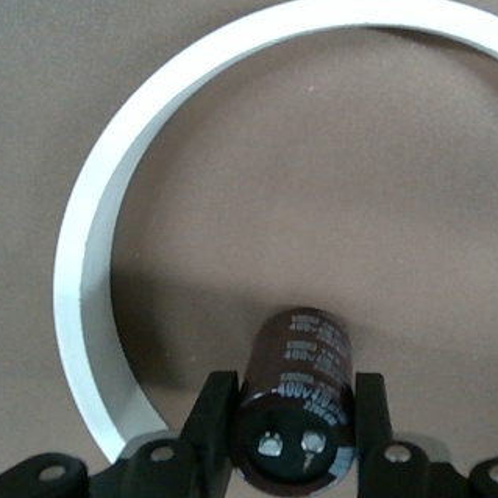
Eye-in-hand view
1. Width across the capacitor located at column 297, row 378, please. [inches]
About 1.1 inches.
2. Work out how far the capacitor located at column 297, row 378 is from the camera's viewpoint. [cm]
About 14.0 centimeters.
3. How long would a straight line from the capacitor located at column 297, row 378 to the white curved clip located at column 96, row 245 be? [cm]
About 6.1 centimeters.
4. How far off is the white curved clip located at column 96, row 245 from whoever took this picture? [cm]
About 15.2 centimeters.
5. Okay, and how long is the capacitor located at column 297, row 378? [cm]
About 5.0 centimeters.
